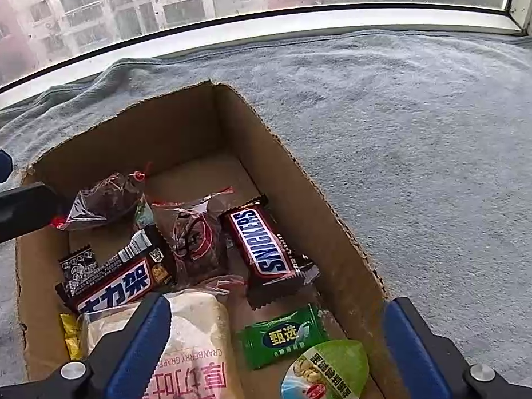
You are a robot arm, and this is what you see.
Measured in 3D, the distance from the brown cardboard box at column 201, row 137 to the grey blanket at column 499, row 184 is 9.8 inches.
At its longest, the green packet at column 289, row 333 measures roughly 1.8 inches.
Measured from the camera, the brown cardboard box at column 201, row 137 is 10.8 inches away.
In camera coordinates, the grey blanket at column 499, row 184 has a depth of 9.9 inches.
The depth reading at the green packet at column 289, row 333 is 7.2 inches.
